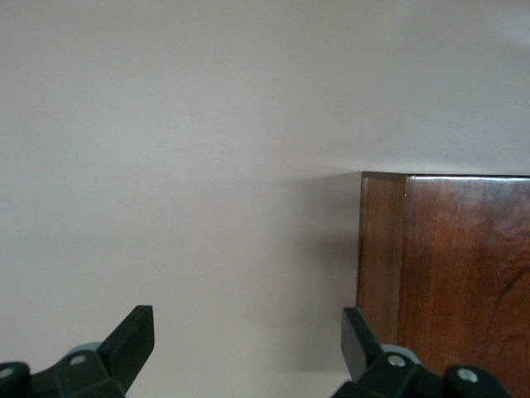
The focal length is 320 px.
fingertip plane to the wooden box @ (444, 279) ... 23.7cm
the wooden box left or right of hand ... right
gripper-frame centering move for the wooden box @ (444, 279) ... 23.4cm to the right / 5.7cm down
